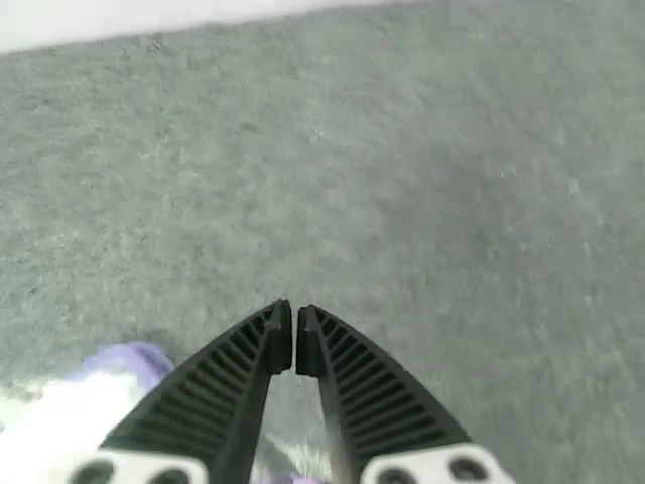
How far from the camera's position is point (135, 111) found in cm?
34.2

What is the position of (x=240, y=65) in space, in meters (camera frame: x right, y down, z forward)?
(-0.071, -0.138, 0.353)

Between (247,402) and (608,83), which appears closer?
(247,402)

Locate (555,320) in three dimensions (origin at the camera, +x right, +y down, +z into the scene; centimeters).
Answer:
(14.5, 5.0, 29.7)

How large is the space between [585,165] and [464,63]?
0.118 metres

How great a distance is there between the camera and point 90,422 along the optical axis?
11.05 inches

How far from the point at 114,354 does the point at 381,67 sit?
0.914 feet

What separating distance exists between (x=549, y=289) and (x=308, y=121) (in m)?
0.206

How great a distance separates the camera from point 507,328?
0.969ft

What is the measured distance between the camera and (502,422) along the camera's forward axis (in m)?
0.280

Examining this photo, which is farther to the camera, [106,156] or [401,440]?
[106,156]

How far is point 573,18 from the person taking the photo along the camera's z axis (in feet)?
1.199

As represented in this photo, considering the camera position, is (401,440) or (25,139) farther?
(25,139)

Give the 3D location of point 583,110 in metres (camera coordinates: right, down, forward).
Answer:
(0.187, -0.099, 0.341)

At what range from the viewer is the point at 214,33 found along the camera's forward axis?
0.362 m

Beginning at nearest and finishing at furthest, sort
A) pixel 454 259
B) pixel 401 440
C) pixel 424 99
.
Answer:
pixel 401 440
pixel 454 259
pixel 424 99

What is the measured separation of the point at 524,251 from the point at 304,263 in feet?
0.491

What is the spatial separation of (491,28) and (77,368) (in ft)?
1.274

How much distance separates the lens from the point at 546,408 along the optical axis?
0.282 meters

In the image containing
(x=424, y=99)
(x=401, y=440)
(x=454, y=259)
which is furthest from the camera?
(x=424, y=99)

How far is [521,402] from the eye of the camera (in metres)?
0.283

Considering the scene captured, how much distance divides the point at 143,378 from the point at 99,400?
0.100 ft

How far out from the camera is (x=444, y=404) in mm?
283
